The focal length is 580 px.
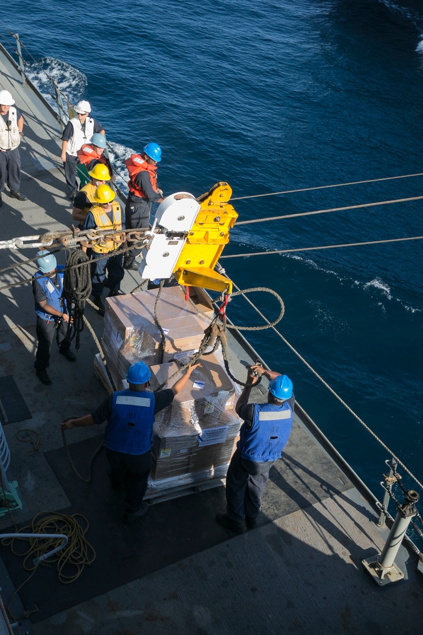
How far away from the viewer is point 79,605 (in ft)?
16.6

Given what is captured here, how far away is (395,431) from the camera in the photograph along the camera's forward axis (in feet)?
38.2

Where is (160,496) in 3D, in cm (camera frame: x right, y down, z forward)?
(-54, 188, 605)

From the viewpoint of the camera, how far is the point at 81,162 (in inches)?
367

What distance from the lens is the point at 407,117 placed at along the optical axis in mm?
24887

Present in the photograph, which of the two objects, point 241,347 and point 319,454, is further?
point 241,347

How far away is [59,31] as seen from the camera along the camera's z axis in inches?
1047

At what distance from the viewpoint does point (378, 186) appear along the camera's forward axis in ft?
66.4

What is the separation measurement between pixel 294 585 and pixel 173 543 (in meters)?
1.22

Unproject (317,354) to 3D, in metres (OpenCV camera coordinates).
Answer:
(2.42, 0.85, 13.18)

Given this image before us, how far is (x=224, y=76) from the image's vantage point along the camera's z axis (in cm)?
2530

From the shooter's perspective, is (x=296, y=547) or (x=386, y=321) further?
(x=386, y=321)

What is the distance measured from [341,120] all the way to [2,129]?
18.0 meters

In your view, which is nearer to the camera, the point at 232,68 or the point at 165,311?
the point at 165,311

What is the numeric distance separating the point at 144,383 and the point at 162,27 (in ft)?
91.2

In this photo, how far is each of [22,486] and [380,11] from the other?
1529 inches

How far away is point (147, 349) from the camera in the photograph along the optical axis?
648 centimetres

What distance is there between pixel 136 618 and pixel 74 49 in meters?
25.3

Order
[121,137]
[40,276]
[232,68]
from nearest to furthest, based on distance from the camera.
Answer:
[40,276], [121,137], [232,68]

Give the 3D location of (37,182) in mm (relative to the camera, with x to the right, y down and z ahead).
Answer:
(-3325, -2587, 11021)

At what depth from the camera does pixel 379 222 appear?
18.2m

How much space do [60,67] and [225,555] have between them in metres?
22.9

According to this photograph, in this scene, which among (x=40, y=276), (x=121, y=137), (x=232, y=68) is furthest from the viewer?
(x=232, y=68)
